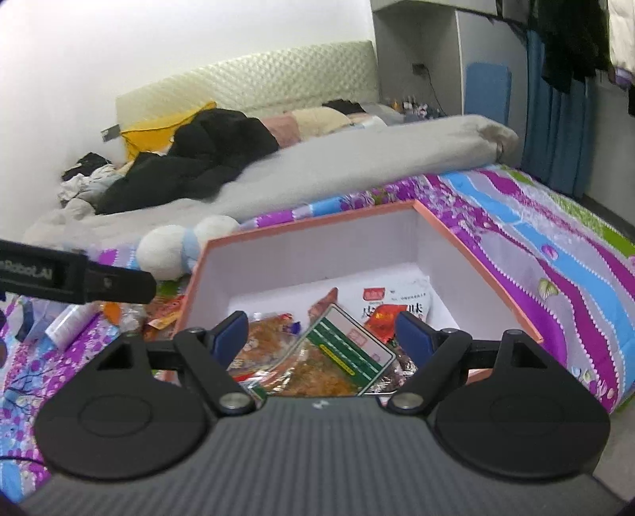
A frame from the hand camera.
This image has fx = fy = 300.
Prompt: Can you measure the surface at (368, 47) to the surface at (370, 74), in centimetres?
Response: 20.7 cm

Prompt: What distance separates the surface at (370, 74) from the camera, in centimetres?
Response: 178.5 cm

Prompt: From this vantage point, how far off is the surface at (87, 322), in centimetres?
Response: 44.7 cm

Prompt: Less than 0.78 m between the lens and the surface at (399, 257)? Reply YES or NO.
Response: YES

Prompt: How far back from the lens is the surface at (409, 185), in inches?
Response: 27.5 in

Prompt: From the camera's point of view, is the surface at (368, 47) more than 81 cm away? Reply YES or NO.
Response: YES

